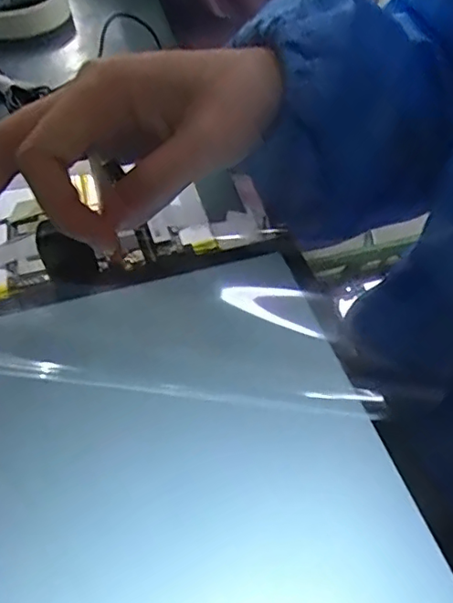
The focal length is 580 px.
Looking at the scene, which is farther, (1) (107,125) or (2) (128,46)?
(2) (128,46)

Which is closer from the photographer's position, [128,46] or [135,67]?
[135,67]

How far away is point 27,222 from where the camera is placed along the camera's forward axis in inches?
12.87

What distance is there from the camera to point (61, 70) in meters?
0.510

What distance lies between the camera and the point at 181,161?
0.208m

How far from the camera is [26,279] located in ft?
0.976

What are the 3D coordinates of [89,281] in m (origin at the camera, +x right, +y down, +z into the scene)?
(-0.061, -0.009, 0.256)

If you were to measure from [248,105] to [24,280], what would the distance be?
5.91 inches

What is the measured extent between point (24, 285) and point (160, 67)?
0.139m

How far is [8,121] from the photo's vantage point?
209 millimetres

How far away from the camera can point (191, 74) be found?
215 millimetres

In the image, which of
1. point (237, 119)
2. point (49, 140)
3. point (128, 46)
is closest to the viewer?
point (49, 140)

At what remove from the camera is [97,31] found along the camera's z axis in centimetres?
52.6

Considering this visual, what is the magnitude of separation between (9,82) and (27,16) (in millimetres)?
105

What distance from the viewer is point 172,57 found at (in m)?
0.219

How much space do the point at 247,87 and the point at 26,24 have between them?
365 millimetres

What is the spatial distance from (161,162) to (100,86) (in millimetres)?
32

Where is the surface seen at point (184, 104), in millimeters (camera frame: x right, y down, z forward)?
(-15, -71, 209)

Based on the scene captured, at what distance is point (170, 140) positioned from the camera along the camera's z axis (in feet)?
0.683

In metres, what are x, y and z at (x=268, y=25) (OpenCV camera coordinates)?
(0.018, -0.118, 0.251)

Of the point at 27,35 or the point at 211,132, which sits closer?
the point at 211,132

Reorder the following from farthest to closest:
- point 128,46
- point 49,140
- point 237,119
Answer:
1. point 128,46
2. point 237,119
3. point 49,140
